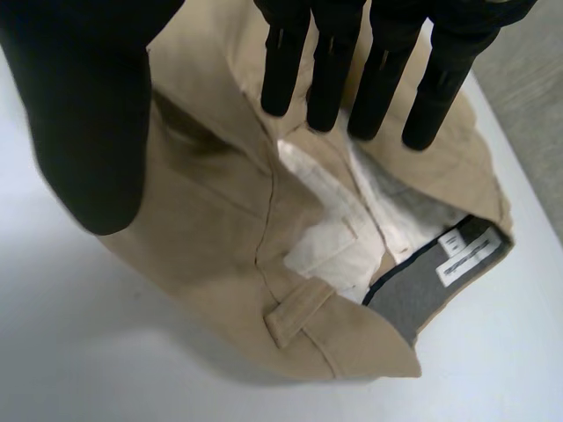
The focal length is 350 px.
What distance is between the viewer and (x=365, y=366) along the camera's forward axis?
0.20m

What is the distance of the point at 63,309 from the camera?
0.16 meters

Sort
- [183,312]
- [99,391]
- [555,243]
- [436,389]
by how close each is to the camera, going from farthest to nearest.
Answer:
[555,243]
[436,389]
[183,312]
[99,391]

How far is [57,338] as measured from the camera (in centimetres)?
15.5

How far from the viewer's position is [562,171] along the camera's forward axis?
1.789ft

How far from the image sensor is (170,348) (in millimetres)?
173

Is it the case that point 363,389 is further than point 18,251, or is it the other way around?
point 363,389

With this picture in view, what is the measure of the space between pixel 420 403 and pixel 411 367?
0.04 metres

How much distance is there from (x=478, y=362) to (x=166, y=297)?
261 millimetres

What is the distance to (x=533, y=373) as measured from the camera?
33.1cm

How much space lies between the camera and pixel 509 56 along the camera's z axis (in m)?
0.60

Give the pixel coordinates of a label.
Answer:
[461, 258]

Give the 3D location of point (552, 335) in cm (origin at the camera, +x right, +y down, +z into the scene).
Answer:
(31.0, 14.4, 38.9)

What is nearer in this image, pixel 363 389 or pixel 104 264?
pixel 104 264

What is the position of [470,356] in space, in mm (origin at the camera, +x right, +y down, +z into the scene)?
(158, 122, 283)

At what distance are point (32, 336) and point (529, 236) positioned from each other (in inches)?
21.91

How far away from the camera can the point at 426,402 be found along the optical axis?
0.766 feet

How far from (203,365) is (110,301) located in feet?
0.19
